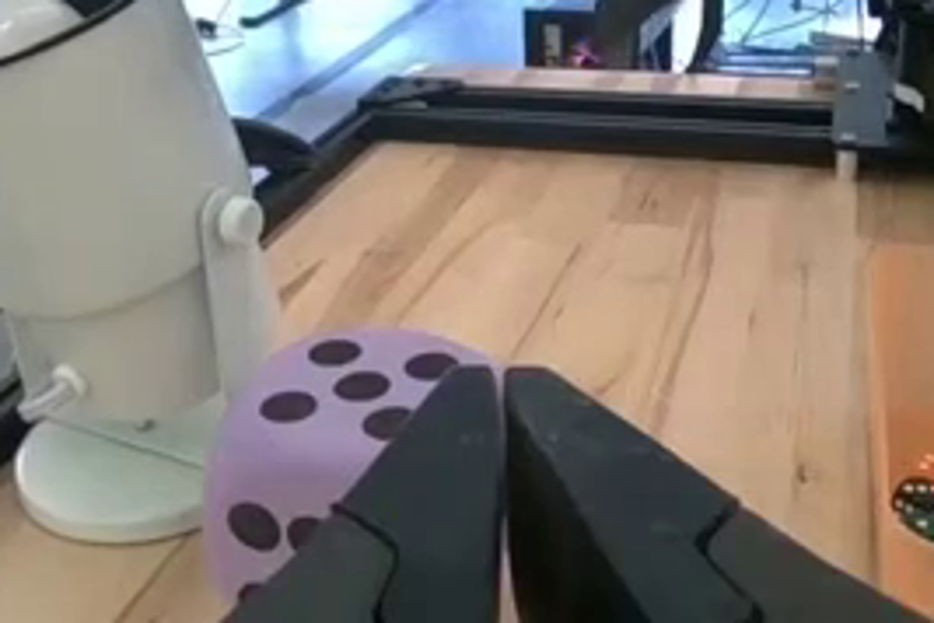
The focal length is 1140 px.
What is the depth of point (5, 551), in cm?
40.5
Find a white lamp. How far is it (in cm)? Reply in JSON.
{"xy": [36, 75], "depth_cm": 33.0}
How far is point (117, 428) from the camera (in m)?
0.44
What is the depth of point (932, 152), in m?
0.65
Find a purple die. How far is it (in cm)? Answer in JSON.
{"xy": [334, 393], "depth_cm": 33.8}
